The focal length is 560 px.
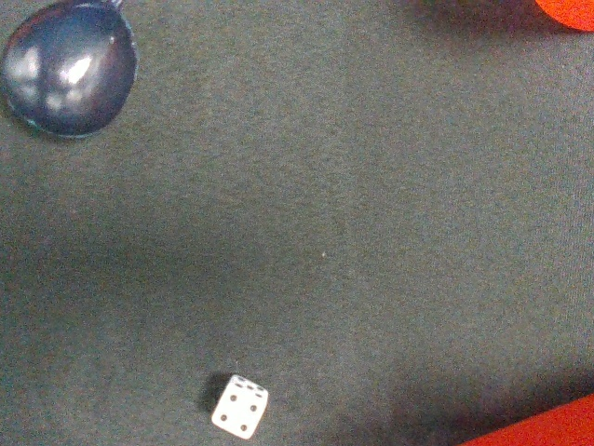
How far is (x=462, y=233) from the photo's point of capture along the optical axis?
228 millimetres

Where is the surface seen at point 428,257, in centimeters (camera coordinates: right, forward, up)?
(5.3, 22.8, -1.4)

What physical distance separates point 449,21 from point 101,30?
0.434ft

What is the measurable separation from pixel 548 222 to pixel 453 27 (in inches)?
3.40

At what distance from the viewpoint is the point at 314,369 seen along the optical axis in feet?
0.752

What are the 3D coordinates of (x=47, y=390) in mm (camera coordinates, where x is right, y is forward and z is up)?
(-101, 231, -68)

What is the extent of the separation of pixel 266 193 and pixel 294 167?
1.6 cm

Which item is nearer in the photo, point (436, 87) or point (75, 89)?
point (75, 89)

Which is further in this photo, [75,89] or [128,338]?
[128,338]

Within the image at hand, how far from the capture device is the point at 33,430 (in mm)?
231

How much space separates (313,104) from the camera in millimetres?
229

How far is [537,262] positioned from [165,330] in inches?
5.98

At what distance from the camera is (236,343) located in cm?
23.0

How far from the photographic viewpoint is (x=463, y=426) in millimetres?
228

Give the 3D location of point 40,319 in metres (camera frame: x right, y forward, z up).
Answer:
(-0.104, 0.231, -0.039)

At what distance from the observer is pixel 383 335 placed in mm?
229

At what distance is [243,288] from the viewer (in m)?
0.230

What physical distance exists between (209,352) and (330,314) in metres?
0.051

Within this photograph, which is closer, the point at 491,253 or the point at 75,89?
the point at 75,89

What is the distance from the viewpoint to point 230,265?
0.753 feet

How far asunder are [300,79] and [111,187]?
0.088 metres
